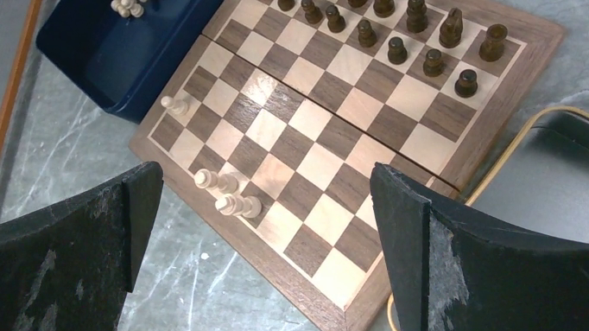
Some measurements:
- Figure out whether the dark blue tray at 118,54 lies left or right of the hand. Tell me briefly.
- Left, as far as I can tell.
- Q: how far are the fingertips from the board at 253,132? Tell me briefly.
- The fingertips are 19.6 cm from the board at 253,132.
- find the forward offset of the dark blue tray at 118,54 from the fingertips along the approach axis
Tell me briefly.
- Roughly 29.0 cm ahead of the tips.
